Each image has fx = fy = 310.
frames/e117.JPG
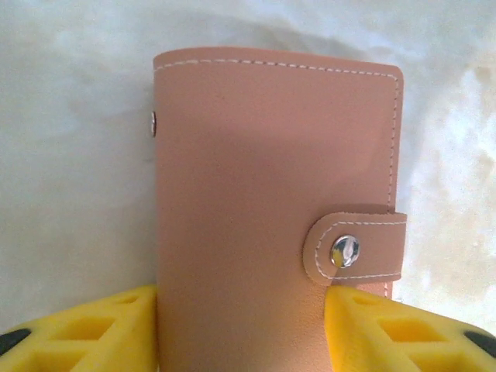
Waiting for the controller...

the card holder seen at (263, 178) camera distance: 7.7 cm
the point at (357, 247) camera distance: 8.3 cm
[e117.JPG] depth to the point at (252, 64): 7.3 cm
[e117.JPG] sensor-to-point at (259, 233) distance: 7.8 cm
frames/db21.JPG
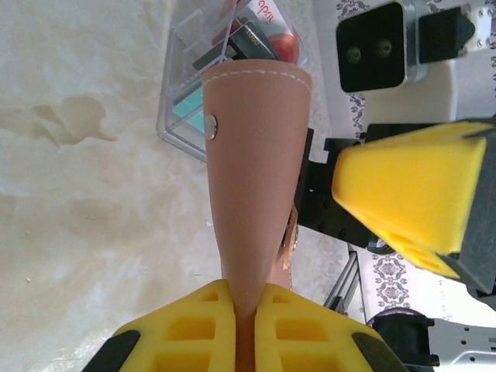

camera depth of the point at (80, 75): 16.9 cm
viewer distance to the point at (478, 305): 64.2 cm
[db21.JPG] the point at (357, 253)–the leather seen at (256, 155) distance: 75.2 cm
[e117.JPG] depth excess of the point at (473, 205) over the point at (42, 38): 5.4 cm
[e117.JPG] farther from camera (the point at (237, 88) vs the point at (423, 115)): the point at (423, 115)
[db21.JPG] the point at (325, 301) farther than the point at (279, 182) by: 42.6 cm
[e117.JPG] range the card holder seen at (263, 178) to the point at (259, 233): 1.4 cm
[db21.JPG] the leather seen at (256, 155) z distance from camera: 7.7 cm
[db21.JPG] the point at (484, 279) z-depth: 9.7 cm
